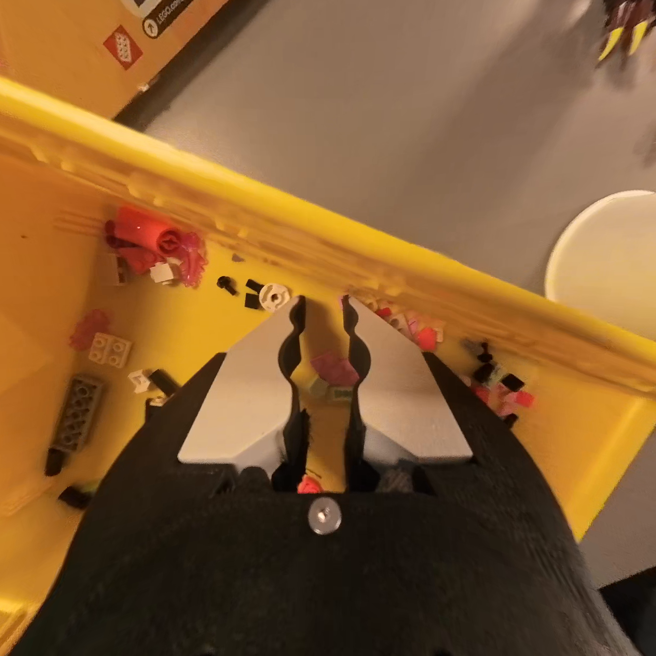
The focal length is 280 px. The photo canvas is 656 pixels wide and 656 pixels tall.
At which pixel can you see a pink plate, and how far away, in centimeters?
(331,367), 16.0 centimeters

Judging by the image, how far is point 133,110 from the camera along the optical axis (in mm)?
134

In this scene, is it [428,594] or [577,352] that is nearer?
[428,594]

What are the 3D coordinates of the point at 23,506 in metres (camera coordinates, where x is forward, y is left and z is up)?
(0.156, 0.173, -0.101)

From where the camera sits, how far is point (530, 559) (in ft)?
0.154

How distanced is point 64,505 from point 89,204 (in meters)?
0.177

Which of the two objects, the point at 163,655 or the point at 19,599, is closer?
the point at 163,655

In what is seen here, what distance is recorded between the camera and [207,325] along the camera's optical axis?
0.506 feet

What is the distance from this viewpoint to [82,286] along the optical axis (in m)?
0.143

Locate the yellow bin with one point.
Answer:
(248, 199)

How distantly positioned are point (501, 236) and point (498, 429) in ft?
0.417

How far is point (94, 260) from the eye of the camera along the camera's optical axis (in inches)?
5.61

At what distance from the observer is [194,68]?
13.2 cm

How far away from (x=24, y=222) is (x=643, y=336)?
11.23 inches

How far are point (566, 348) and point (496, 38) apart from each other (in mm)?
158

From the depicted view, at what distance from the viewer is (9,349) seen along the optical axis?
12.0 cm

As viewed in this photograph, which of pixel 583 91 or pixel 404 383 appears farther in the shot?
pixel 583 91

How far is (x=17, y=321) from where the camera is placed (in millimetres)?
119

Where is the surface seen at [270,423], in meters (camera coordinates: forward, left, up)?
(0.071, 0.015, -0.025)
